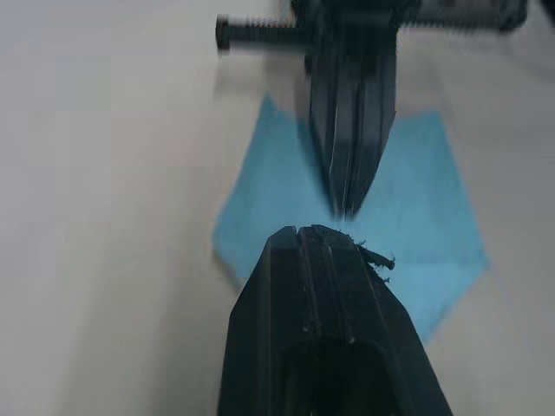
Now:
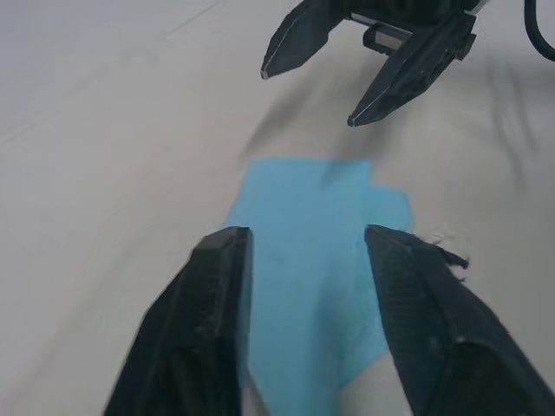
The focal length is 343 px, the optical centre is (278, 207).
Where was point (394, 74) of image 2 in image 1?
moved
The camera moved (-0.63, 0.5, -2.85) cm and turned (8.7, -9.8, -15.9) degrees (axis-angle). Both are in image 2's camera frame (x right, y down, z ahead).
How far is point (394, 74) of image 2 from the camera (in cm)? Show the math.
In image 1: it moved, so can't triangulate
Estimated depth ~ 14.3 cm
